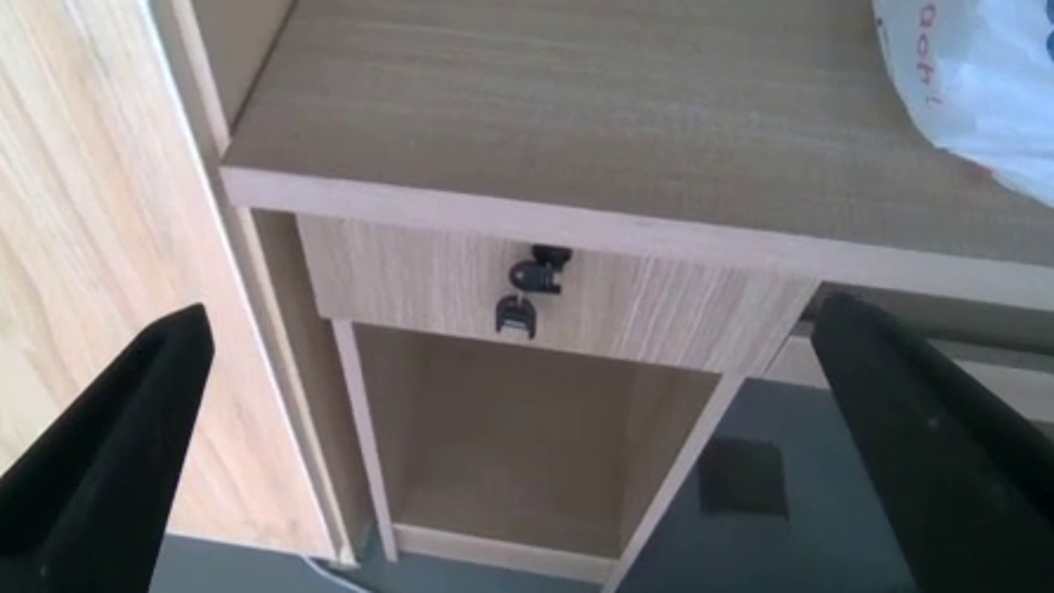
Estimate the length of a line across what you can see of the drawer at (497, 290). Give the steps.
True size: about 26.7 cm
Endpoints: (311, 267), (789, 328)
Size in pixels = sqrt((789 - 311)^2 + (328 - 267)^2) = 482 px
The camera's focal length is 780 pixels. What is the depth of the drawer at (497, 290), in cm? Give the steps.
Distance from the camera = focal length * true size / size in pixels = 780 * 26.7 / 482 = 43.2 cm
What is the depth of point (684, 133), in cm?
38.2
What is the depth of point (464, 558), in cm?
89.9
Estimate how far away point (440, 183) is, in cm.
36.1
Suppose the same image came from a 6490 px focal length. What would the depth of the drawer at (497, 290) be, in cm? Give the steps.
Distance from the camera = focal length * true size / size in pixels = 6490 * 26.7 / 482 = 359.5 cm
